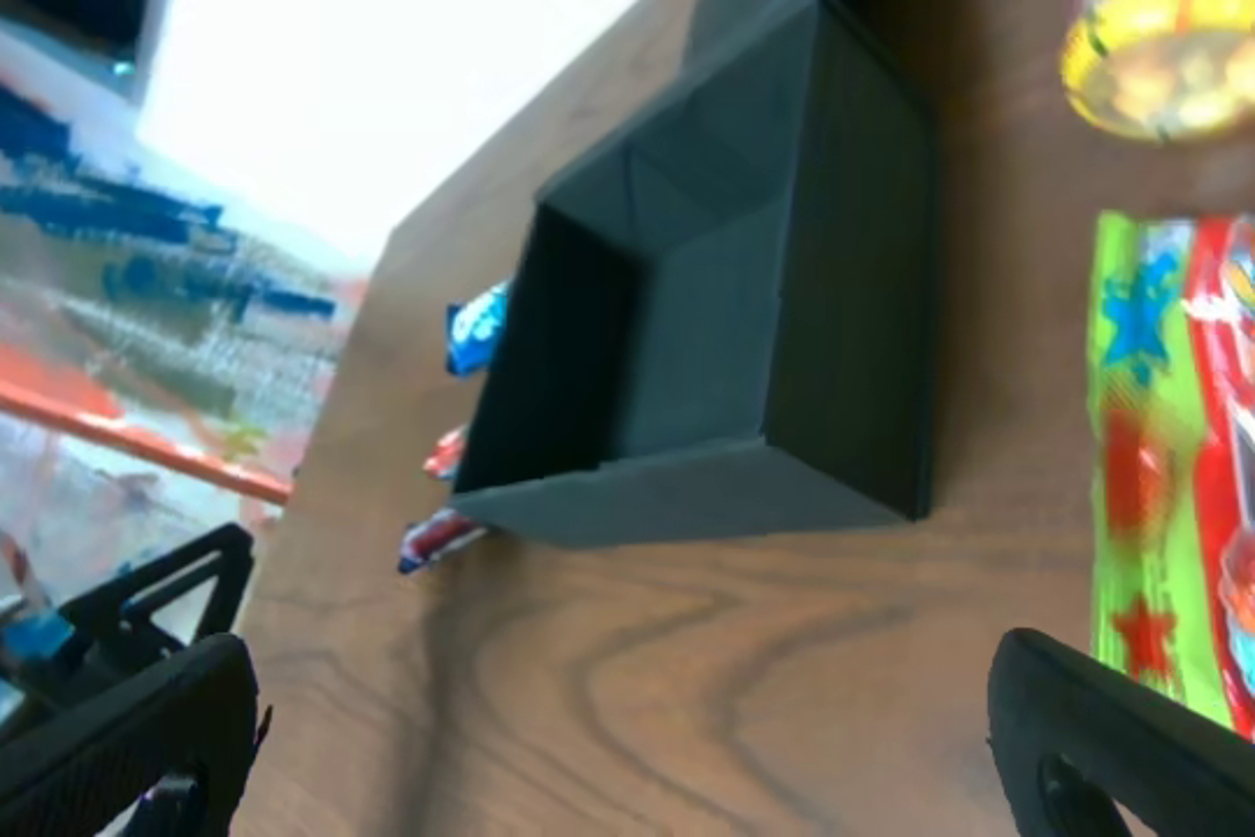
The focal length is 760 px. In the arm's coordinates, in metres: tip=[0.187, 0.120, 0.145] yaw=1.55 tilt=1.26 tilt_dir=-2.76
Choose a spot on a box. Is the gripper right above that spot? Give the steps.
Box: pixel (703, 403)
Spot straight below the gripper: (1139, 821)
Error right in the image ≈ -0.120 m
Error up in the image ≈ 0.191 m
Image right, in the arm's axes = (cos(yaw), sin(yaw)) = (cos(1.55), sin(1.55)) = (0.021, 1.000)
Image up, in the arm's axes = (-sin(yaw), cos(yaw)) = (-1.000, 0.021)
Move = error right × image right + error up × image up = -0.120 × (0.021, 1.000) + 0.191 × (-1.000, 0.021) = (-0.194, -0.116) m
Target = tip + move = (0.187, 0.120) + (-0.194, -0.116) = (-0.007, 0.004) m
Distance to move = √((-0.194)² + (-0.116)²) = 0.226 m
Lined up (within 0.02 m)? 0.226 ≥ 0.02, so no
